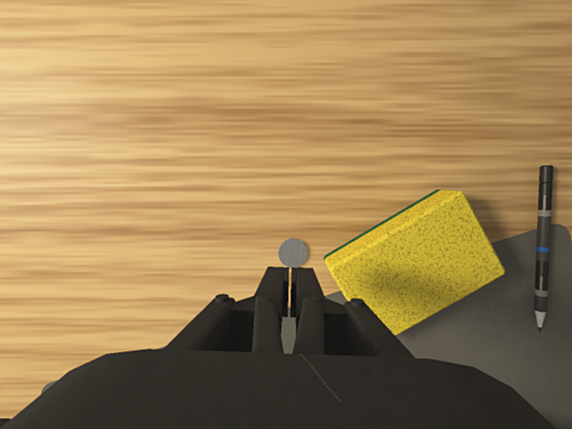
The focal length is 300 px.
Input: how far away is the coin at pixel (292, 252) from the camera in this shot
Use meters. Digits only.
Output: 0.237
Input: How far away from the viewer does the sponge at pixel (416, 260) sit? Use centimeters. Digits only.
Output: 20.7
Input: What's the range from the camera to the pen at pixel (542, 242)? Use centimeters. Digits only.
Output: 23.3
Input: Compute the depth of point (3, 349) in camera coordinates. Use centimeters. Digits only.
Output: 24.6
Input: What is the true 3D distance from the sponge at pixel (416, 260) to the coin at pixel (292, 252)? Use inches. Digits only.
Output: 3.5
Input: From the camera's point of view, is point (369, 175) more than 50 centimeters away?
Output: No
